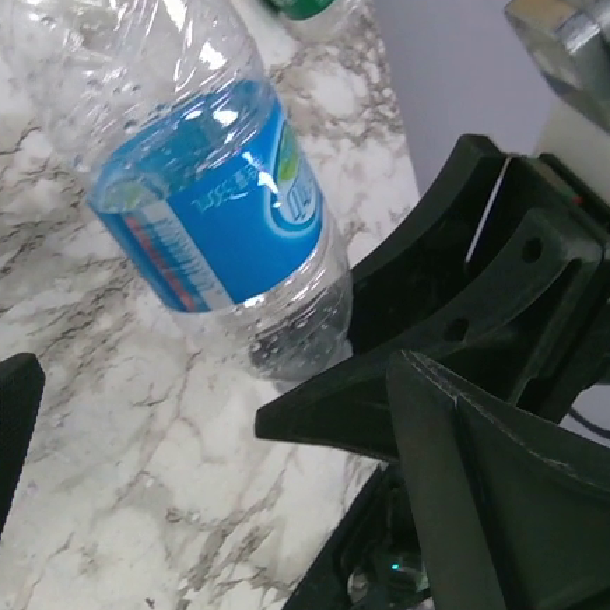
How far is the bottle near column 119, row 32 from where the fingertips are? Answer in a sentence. The fingertips are 84 mm from the bottle near column 119, row 32.
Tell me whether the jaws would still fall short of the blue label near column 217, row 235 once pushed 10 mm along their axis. yes
